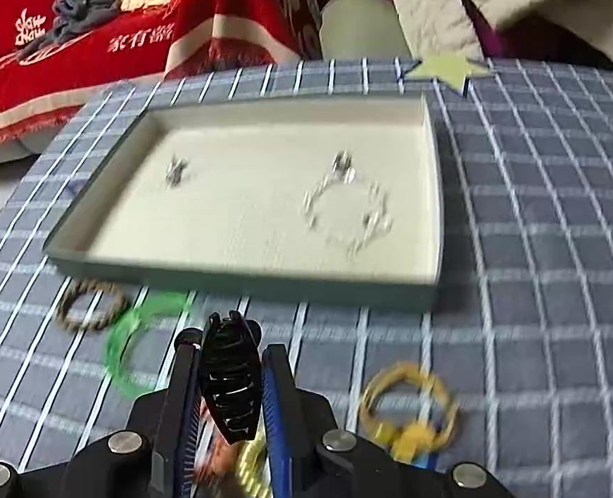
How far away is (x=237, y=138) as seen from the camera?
0.41 m

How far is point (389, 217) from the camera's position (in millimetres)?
316

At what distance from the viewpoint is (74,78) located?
3.488 ft

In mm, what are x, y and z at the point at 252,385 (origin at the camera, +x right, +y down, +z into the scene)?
(-15, 39, 118)

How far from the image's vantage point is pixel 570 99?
0.40 metres

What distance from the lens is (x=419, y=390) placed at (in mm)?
228

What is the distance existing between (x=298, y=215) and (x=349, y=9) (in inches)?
25.83

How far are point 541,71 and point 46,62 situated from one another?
1.32m

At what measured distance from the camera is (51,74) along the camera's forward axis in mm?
1076

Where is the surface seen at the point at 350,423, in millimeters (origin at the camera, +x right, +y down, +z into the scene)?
(26, 93, 220)

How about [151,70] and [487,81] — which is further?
[151,70]

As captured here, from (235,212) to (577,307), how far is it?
0.866 feet

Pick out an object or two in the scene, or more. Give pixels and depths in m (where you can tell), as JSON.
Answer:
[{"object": "silver chain", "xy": [349, 211]}, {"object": "grey checked cloth", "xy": [592, 264], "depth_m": 0.264}, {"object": "shallow grey-green tray", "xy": [240, 274], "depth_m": 0.259}, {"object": "yellow ring tie", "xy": [409, 408]}, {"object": "braided bracelet", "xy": [90, 306]}, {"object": "green bangle", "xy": [138, 341]}]

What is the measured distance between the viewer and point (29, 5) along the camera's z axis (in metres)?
1.36

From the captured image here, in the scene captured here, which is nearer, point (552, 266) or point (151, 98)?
point (552, 266)

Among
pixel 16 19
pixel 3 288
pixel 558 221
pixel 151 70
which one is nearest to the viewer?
pixel 558 221

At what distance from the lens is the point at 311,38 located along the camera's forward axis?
1.06 m

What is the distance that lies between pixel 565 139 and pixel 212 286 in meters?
0.35
